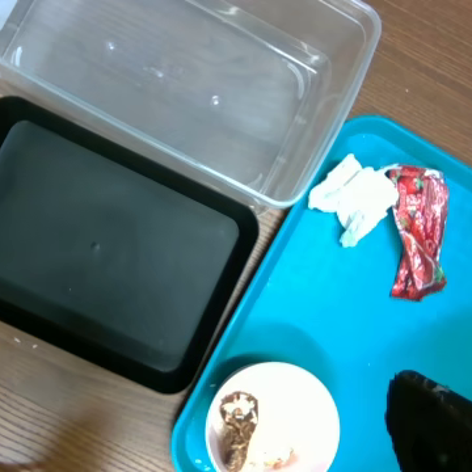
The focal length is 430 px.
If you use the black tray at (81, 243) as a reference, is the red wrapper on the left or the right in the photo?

Right

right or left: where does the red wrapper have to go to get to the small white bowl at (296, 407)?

Left

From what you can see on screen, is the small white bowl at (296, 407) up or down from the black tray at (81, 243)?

Down

